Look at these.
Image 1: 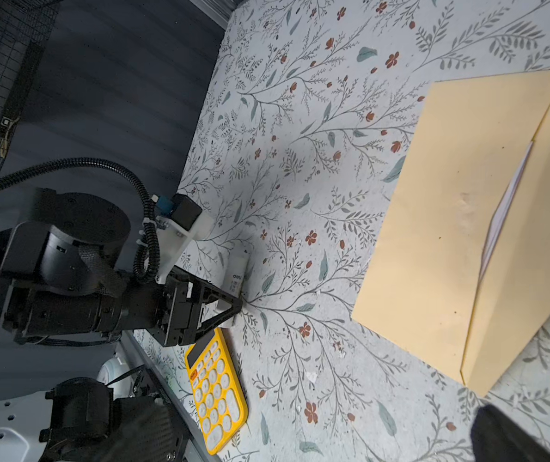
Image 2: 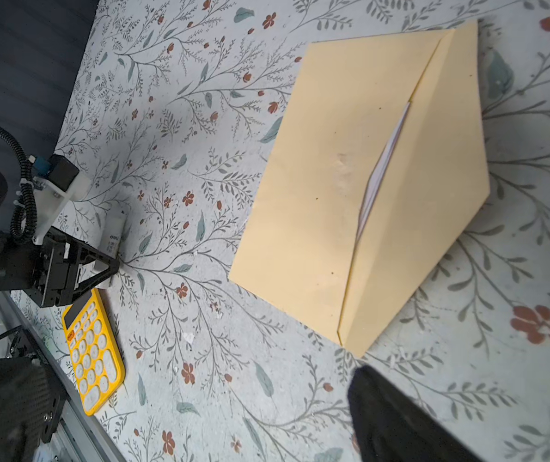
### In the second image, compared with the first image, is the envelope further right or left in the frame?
left

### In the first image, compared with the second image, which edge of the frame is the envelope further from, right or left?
left

